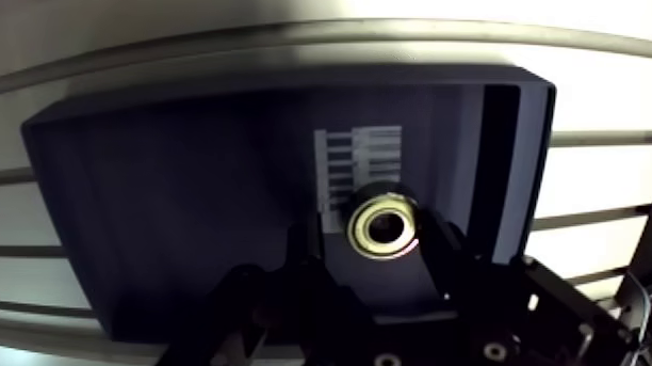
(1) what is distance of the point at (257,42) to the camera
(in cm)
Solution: 15.5 centimetres
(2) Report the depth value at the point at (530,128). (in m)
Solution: 0.143 metres
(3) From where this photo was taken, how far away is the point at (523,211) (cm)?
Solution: 16.1 centimetres
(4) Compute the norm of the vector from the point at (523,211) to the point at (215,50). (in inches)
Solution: 5.7 inches
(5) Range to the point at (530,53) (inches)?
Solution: 6.2 inches
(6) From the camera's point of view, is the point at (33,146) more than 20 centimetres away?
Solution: No
